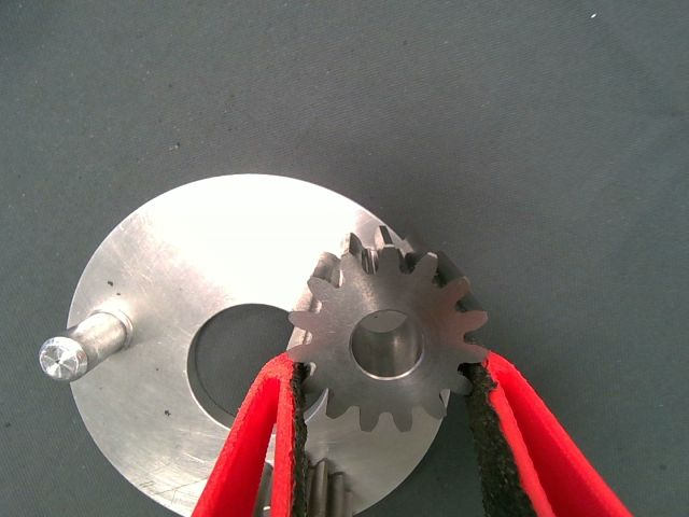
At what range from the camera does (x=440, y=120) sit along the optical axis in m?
0.141

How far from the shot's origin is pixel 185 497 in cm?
16.2

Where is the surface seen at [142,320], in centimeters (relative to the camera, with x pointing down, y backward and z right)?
(1.9, -14.7, -7.3)

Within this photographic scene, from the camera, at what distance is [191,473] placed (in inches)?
6.30

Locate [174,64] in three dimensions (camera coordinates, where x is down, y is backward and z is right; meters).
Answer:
(-0.068, -0.139, -0.058)

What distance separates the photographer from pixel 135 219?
0.140 metres

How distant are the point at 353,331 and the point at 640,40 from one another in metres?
0.140

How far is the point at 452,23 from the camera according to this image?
136 millimetres

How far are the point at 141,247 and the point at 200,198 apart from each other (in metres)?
0.027

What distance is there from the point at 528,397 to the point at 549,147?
0.099 metres

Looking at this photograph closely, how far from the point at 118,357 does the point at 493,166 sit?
0.492 ft

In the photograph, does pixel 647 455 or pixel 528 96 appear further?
pixel 647 455

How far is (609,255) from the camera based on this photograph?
0.486ft

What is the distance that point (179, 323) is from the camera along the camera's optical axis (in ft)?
0.485

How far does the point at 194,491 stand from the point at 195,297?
8.0cm

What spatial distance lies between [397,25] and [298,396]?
122mm

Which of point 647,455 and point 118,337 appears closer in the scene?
point 118,337

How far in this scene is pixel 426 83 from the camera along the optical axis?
13.9 centimetres

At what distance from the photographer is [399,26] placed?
13.6 centimetres

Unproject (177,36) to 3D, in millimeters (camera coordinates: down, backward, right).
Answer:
(-77, -137, -57)
